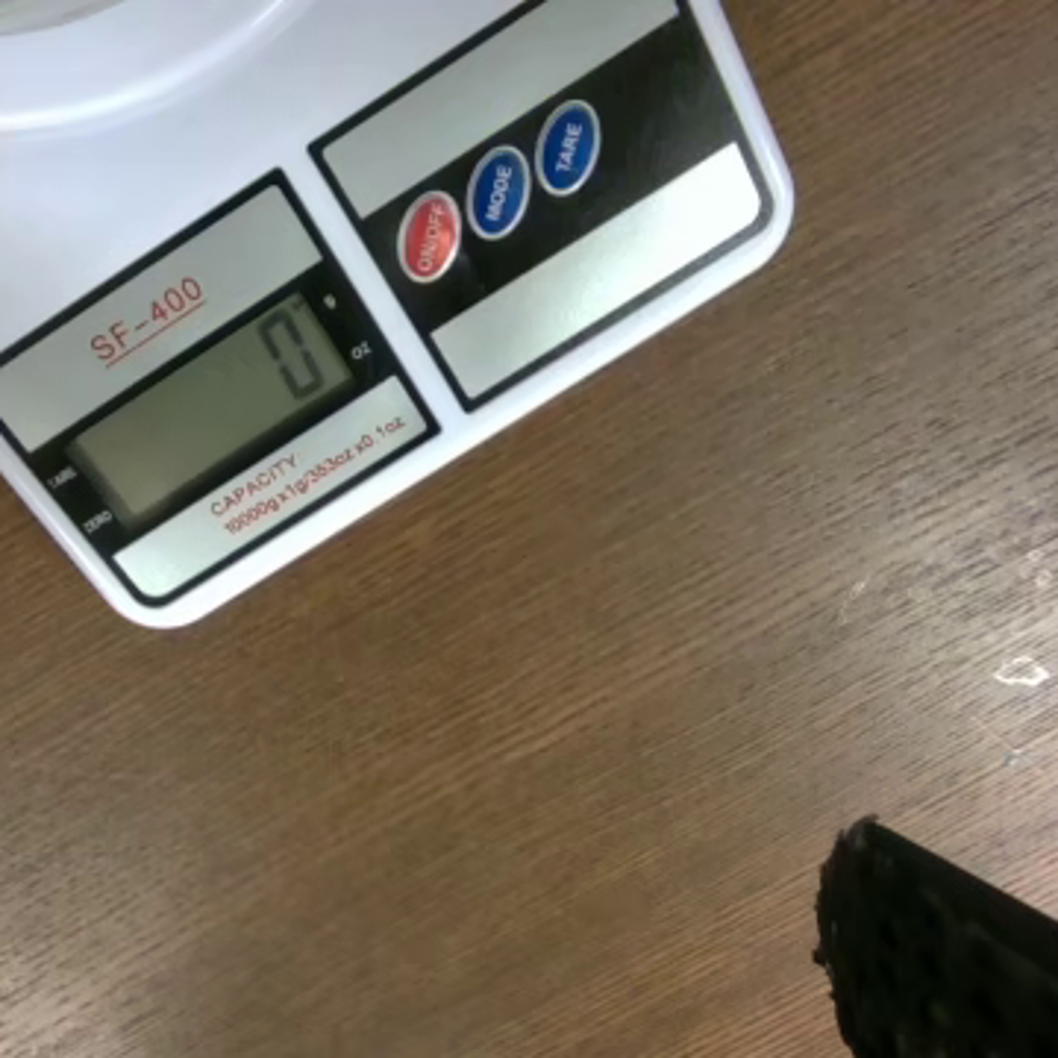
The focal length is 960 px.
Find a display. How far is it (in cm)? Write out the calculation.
Location: (268, 377)
Edge pixels: (96, 483), (328, 337)
Span in pixels = sqrt((328 - 96)**2 + (483 - 337)**2) = 274 px
True span ~ 5.1 cm
Distance = focal length * true span / span in pixels = 960 * 5.1 / 274 = 17.9 cm
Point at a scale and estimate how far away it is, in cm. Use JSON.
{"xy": [251, 236], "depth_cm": 16.8}
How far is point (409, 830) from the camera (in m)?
0.22
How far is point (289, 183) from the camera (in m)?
0.17
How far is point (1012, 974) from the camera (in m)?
0.07
